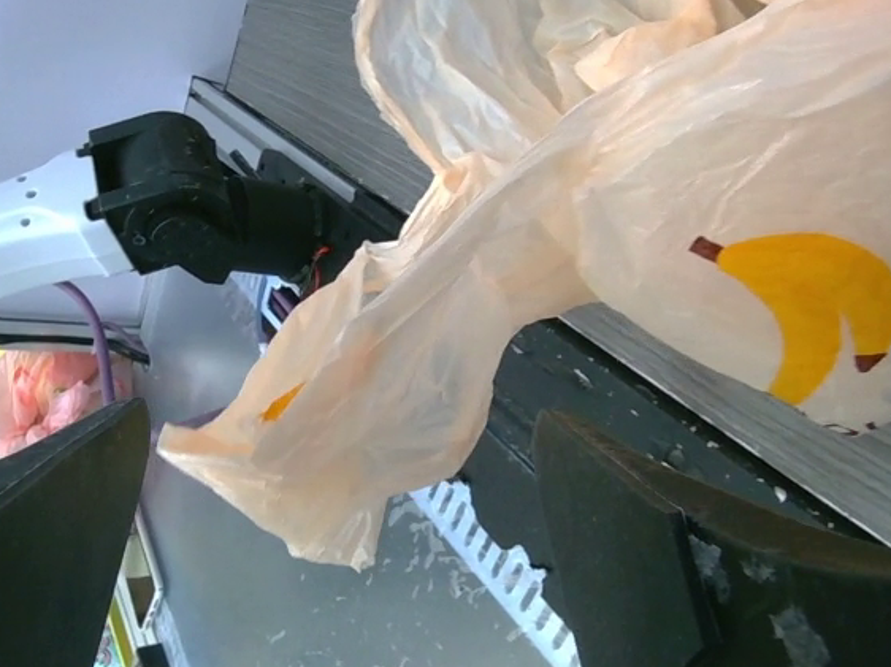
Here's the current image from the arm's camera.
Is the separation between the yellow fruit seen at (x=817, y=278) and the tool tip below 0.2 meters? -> Yes.
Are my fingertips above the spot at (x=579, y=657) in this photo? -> Yes.
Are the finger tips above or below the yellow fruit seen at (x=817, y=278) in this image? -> Below.
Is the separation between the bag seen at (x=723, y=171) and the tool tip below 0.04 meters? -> No.
